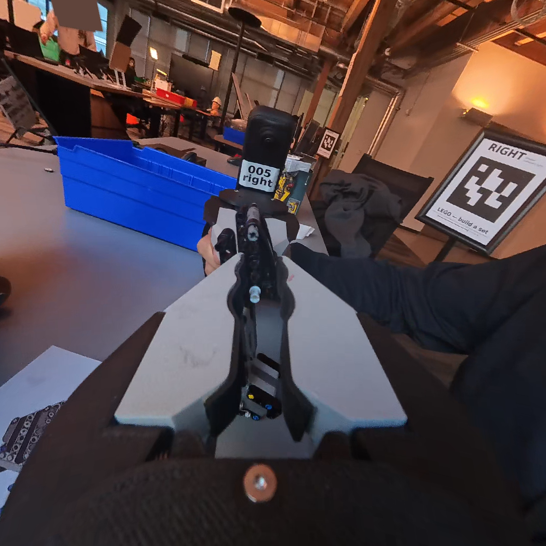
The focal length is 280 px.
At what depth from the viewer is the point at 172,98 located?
15.095 ft

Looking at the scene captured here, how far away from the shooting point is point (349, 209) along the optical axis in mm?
1185

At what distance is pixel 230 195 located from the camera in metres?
0.29

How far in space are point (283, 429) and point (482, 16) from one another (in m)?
5.98

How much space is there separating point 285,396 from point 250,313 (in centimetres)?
7.8

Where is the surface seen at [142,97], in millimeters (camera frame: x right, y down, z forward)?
(-1448, -1925, 3179)

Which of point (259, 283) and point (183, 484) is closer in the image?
point (183, 484)

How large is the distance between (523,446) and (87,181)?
24.19 inches

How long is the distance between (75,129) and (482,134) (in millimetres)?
3428

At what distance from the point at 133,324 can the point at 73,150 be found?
0.974ft

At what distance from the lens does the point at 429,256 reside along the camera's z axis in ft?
14.63

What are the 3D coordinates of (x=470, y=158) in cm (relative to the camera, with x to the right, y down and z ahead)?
(60.5, -34.9, 92.0)

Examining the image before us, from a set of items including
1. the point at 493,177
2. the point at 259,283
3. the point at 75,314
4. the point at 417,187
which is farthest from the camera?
the point at 417,187

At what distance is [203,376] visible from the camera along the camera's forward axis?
7.2 centimetres

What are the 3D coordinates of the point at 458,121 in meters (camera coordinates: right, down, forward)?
(3.132, -2.537, 5.073)

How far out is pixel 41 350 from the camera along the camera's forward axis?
0.23 metres

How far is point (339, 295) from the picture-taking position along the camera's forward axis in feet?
1.40

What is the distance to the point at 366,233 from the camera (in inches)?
48.61

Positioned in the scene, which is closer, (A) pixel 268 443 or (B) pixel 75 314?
(A) pixel 268 443

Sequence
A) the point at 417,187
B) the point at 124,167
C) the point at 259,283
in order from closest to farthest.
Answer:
1. the point at 259,283
2. the point at 124,167
3. the point at 417,187

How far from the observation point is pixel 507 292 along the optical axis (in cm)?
34.5

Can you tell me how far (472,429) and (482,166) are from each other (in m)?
1.08

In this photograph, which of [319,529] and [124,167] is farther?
[124,167]
